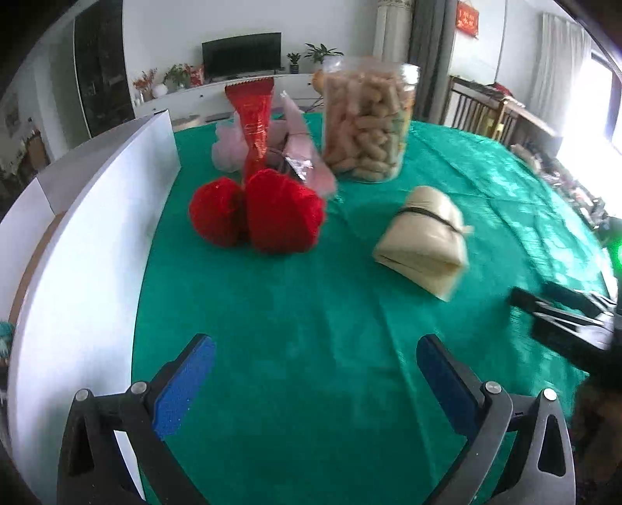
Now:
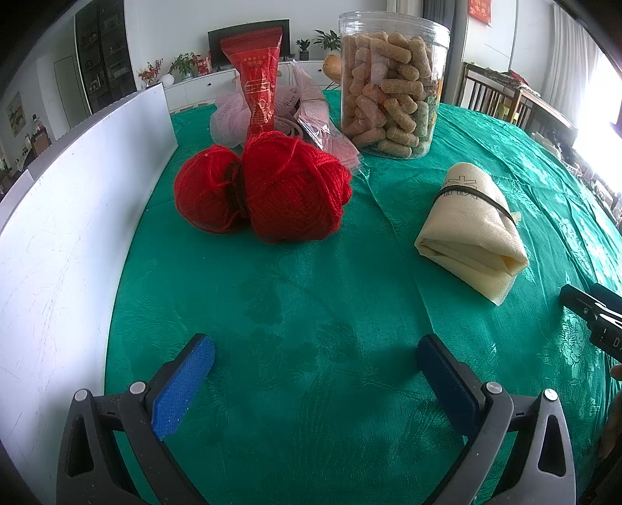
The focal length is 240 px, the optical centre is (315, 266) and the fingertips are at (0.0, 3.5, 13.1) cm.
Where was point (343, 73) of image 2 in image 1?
[325, 105]
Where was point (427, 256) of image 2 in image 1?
[383, 263]
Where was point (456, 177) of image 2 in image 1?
[413, 199]
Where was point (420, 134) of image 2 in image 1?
[389, 161]
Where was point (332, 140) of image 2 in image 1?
[313, 172]
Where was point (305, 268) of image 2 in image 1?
[292, 275]
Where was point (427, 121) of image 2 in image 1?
[395, 150]
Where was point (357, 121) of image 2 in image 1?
[335, 151]
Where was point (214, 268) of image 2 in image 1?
[221, 276]
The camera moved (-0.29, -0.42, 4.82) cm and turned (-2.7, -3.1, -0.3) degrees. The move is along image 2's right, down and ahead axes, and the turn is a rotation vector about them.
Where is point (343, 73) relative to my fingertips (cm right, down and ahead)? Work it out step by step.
Match in image 1: (325, 105)
Lens distortion: too large to triangulate
Depth by eye ≈ 18.3 cm
Right of the camera ≈ 2.8 cm
Down from the camera ≈ -19.5 cm
From the fingertips = (right, down, depth) - fingertips = (2.8, -19.5, 18.3) - (0.0, 3.5, 13.1) = (2.8, -23.0, 5.2) cm
Is that point where the fingertips would close? no
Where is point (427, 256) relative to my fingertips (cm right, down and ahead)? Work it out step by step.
Match in image 1: (383, 263)
Lens distortion: too large to triangulate
Depth by eye ≈ 13.7 cm
Right of the camera ≈ 6.9 cm
Down from the camera ≈ -0.6 cm
From the fingertips = (right, down, depth) - fingertips = (6.9, -0.6, 13.7) - (0.0, 3.5, 13.1) = (6.9, -4.1, 0.6) cm
Is that point where the fingertips would close? no
